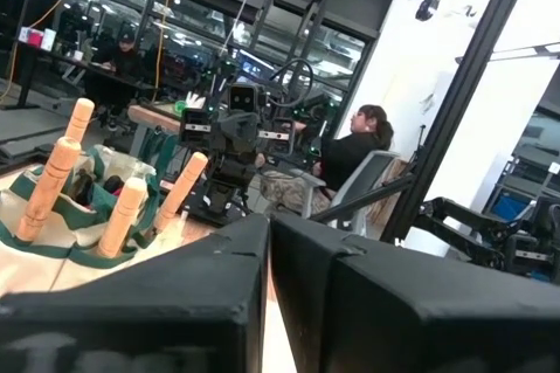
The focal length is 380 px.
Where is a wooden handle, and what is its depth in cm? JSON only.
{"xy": [66, 151], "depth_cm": 28.9}
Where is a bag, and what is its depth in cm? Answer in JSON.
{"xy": [12, 266], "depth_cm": 30.0}
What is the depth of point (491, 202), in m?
4.487
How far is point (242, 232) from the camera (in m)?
0.080
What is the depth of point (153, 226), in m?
0.394
